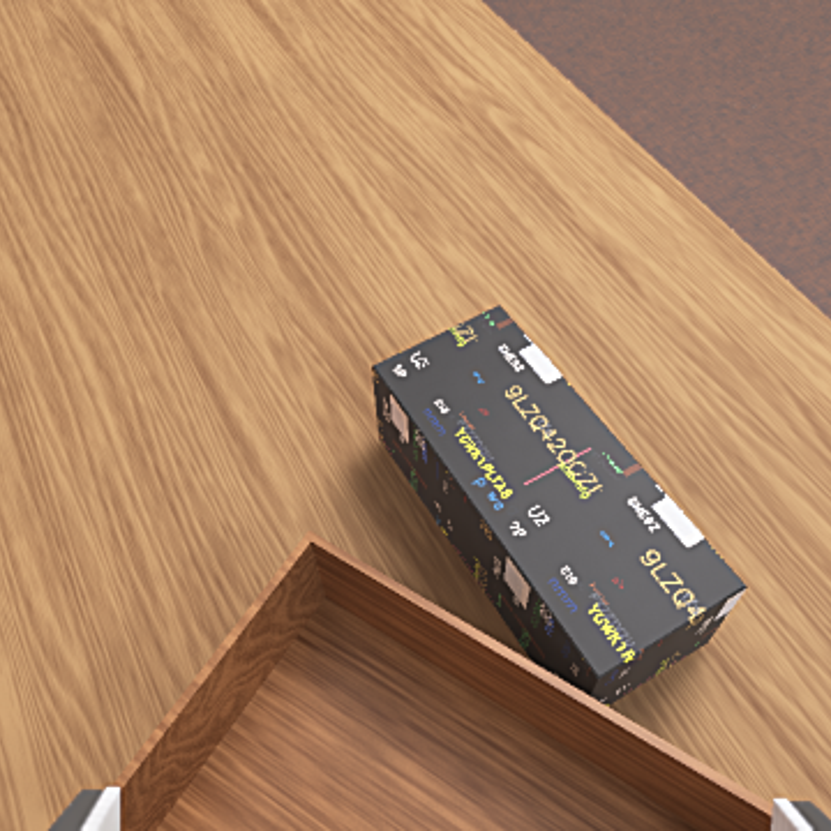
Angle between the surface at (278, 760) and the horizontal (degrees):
0
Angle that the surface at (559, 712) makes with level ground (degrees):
90
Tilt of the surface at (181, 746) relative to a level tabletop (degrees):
90
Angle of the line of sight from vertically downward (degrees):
34
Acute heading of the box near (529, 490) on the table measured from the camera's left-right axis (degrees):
59
